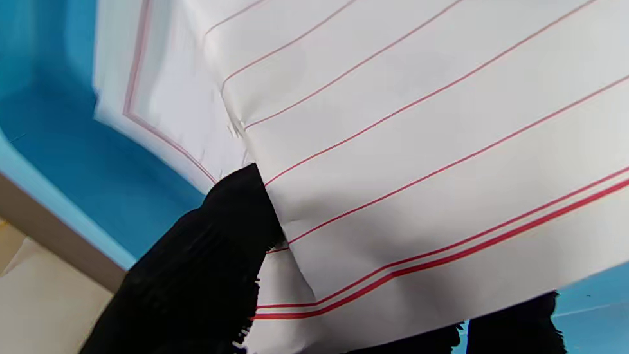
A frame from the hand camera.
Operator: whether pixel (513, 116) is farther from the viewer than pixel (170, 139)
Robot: no
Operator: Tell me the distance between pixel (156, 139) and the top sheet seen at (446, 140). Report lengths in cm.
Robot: 16.5cm
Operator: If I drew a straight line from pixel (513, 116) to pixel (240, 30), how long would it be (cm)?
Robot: 9.0cm
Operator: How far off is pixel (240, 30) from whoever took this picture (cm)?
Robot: 12.2cm
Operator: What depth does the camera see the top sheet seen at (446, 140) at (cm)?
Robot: 10.4cm
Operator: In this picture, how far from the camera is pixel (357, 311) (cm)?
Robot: 9.5cm
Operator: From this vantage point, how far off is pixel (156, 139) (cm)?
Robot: 20.4cm
